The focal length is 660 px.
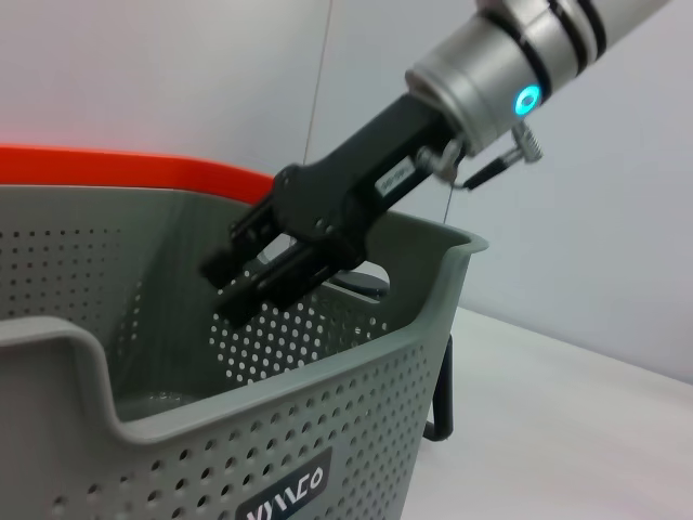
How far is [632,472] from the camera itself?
55.4 cm

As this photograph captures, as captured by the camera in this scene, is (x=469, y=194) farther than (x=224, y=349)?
Yes

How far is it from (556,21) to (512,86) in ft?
0.113

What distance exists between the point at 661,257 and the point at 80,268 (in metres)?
0.696

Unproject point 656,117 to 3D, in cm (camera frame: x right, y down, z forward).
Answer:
(38.8, -18.1, 81.6)

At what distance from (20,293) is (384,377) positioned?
25.0 centimetres

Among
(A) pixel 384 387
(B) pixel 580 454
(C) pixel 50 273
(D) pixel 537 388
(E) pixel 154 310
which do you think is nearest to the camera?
(A) pixel 384 387

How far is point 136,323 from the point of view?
0.493 metres

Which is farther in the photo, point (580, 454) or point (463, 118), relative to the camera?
point (580, 454)

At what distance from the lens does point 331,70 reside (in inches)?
25.04

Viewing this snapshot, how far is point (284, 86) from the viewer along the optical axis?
586mm

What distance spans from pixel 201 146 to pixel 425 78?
24.8cm

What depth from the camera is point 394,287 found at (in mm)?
427

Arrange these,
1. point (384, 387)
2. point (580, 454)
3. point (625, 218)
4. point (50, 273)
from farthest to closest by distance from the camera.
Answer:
point (625, 218)
point (580, 454)
point (50, 273)
point (384, 387)

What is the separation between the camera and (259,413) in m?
0.224

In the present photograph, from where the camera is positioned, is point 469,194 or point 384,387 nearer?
point 384,387

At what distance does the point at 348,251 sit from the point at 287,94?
11.76 inches

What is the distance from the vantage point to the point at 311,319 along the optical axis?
0.468 metres

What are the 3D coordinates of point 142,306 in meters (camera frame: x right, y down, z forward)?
(-0.146, 0.031, 0.492)

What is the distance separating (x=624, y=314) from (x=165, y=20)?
678 millimetres

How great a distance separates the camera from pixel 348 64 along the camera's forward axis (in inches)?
25.78

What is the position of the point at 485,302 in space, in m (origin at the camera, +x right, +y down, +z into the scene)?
(0.213, 0.055, 0.960)

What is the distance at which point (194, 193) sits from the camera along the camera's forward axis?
0.493 metres
